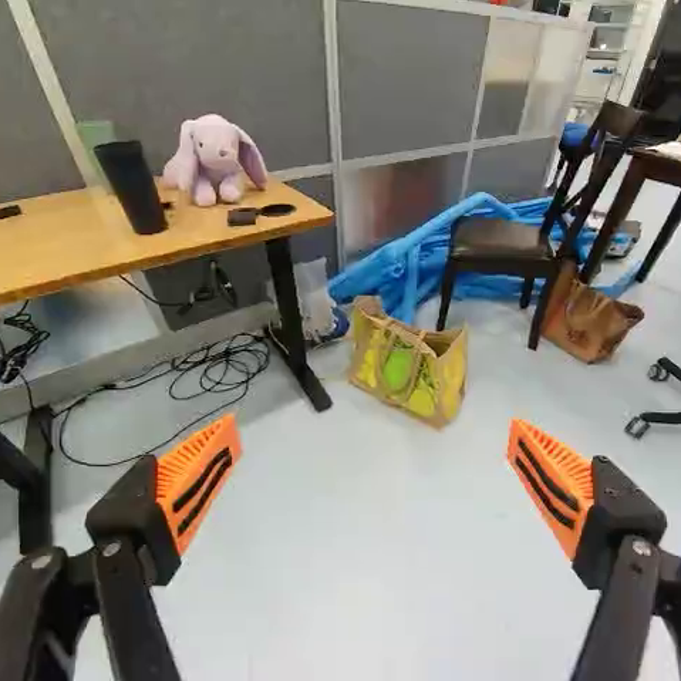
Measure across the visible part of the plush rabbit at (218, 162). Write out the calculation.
Physical span ≈ 22.1 cm
Opposite edges: (194, 202), (239, 128)
Span in pixels = sqrt((239 - 194)^2 + (202 - 128)^2) = 87 px
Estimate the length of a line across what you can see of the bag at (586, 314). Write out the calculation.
Physical span ≈ 28.9 cm
Opposite edges: (563, 349), (601, 293)
Span in pixels = sqrt((601 - 563)^2 + (349 - 293)^2) = 68 px
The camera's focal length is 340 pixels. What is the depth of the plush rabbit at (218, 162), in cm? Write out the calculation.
Distance = focal length * physical span / span in pixels = 340 * 22.1 / 87 = 86.4 cm
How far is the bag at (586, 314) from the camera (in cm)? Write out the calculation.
Distance = focal length * physical span / span in pixels = 340 * 28.9 / 68 = 144.5 cm
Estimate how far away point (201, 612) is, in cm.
81.3
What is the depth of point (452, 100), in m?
1.633
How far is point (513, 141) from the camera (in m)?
2.052
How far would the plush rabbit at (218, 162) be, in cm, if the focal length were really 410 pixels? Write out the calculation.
Distance = focal length * physical span / span in pixels = 410 * 22.1 / 87 = 104.1 cm
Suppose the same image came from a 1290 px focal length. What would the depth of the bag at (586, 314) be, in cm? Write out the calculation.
Distance = focal length * physical span / span in pixels = 1290 * 28.9 / 68 = 548.2 cm
